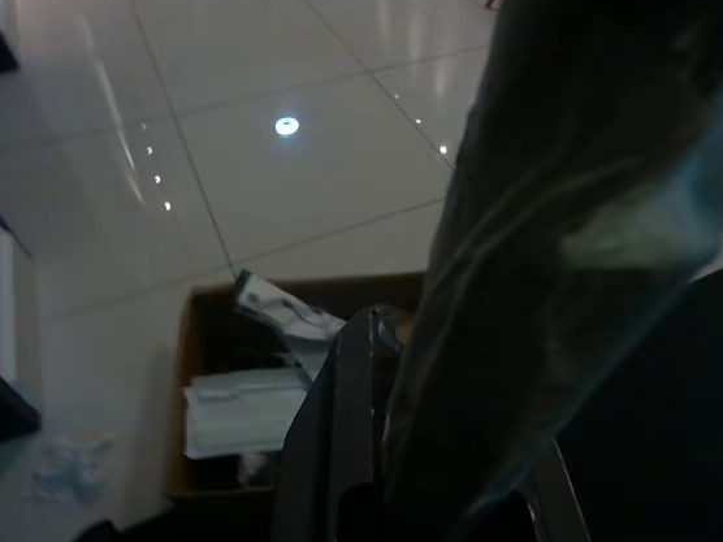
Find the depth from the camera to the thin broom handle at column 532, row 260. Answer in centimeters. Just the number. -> 4.6
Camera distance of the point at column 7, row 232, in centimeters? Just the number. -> 91.2
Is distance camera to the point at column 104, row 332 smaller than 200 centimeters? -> Yes
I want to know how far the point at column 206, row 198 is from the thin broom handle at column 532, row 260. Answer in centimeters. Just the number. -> 104.6
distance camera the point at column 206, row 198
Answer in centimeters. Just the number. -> 103.1
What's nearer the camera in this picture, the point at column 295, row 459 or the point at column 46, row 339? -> point at column 295, row 459
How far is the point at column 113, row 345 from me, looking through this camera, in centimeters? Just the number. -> 84.2
